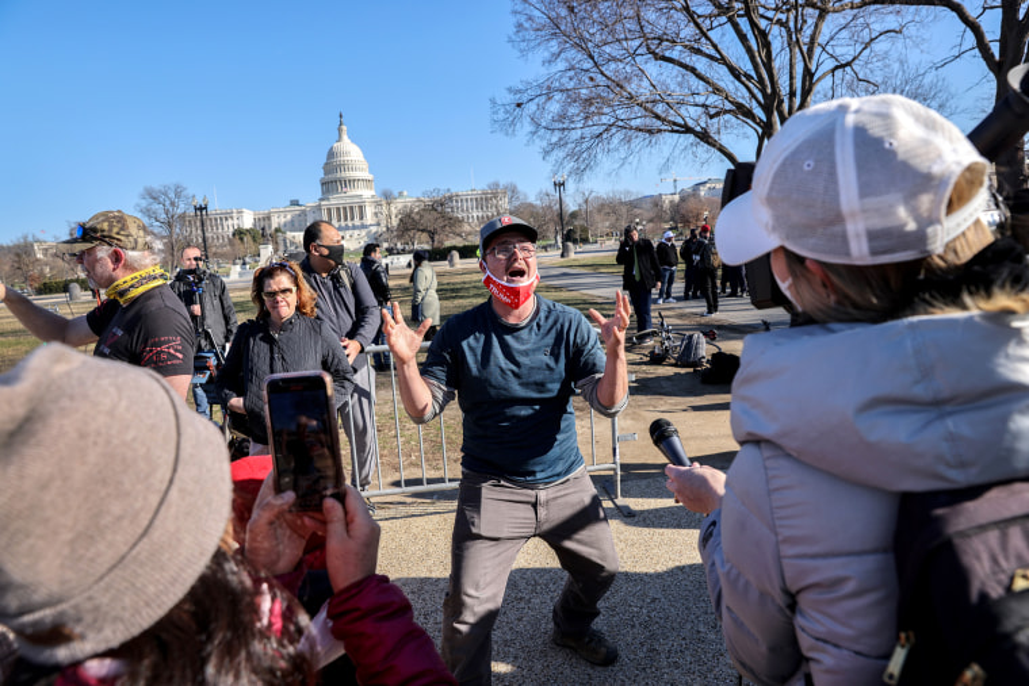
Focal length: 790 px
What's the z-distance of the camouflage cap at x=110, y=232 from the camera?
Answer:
Judging by eye, the camouflage cap at x=110, y=232 is 2.30m from the camera.
